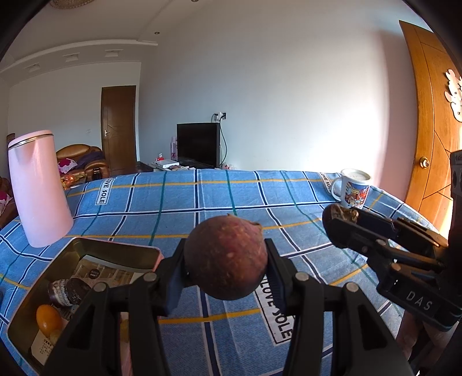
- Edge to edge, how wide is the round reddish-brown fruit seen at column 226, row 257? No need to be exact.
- 0.04 metres
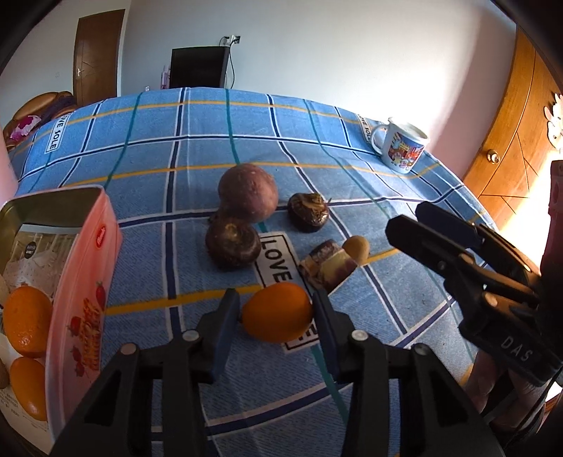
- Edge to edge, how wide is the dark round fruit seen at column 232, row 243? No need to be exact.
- 0.04 metres
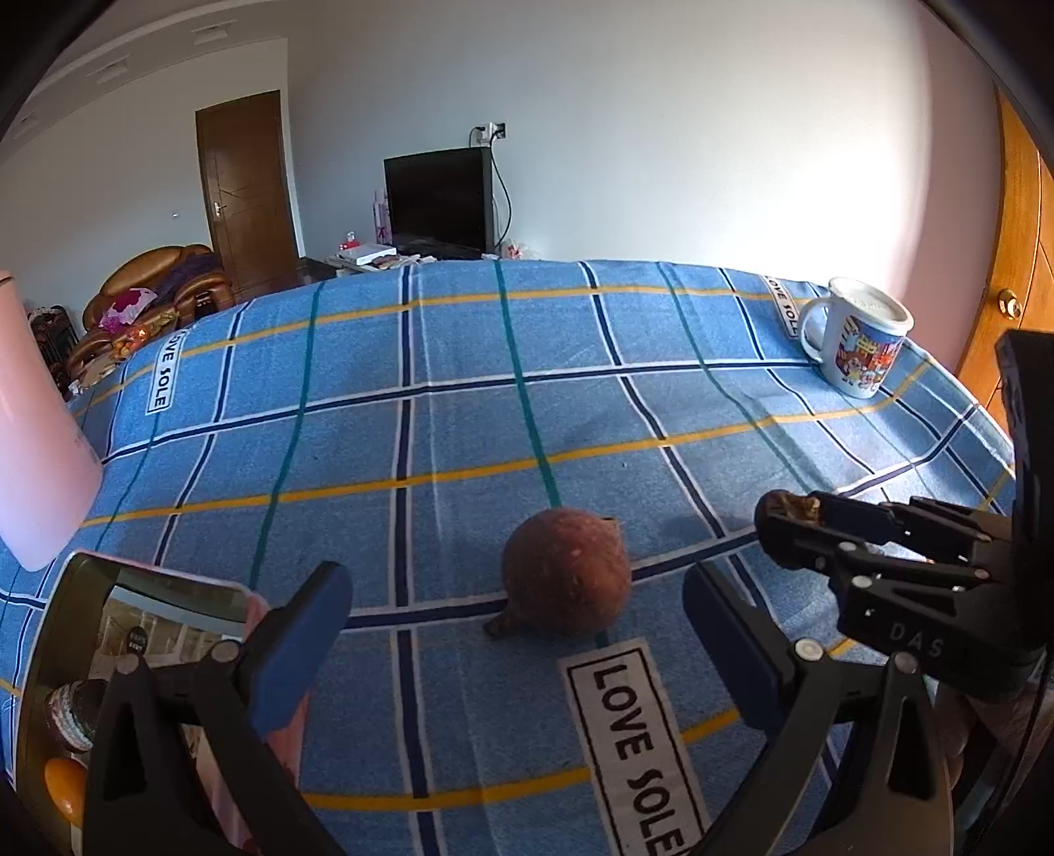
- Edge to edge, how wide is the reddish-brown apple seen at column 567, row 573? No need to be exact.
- 0.05 metres
